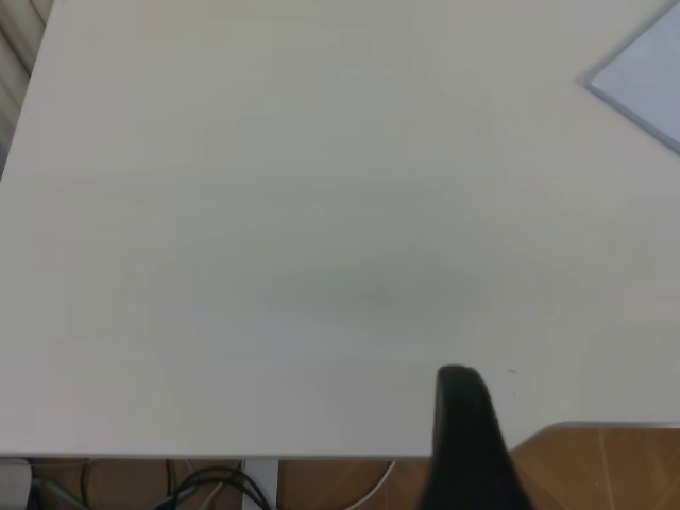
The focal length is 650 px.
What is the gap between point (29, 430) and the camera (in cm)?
45.0

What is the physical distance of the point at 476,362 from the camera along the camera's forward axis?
466mm

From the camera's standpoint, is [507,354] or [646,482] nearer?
[507,354]

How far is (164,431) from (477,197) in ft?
0.97

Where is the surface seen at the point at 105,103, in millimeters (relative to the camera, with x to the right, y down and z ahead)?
(-211, -139, 572)

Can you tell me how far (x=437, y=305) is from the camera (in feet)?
1.59

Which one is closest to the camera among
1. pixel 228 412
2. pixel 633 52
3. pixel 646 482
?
pixel 228 412

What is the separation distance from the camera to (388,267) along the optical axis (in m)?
0.50

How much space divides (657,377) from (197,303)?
0.33 m

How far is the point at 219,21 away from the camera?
2.007 ft

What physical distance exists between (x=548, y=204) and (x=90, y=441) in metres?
0.38

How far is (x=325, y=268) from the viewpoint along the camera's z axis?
50.0 cm

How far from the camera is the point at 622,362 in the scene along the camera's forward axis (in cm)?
46.4

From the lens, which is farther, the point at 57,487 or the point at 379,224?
the point at 57,487

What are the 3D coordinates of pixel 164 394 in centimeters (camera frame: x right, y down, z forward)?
(-12.8, 9.3, 45.9)

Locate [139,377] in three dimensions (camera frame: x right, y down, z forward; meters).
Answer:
(-0.147, 0.082, 0.465)

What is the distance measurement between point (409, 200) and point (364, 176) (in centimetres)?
4.2

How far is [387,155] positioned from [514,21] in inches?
7.44

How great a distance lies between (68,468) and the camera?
1.20 metres

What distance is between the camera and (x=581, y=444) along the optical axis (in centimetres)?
116.9

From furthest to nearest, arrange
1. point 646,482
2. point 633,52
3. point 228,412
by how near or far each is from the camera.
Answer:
1. point 646,482
2. point 633,52
3. point 228,412

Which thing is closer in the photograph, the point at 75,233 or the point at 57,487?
the point at 75,233

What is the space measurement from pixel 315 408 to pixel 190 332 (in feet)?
0.36
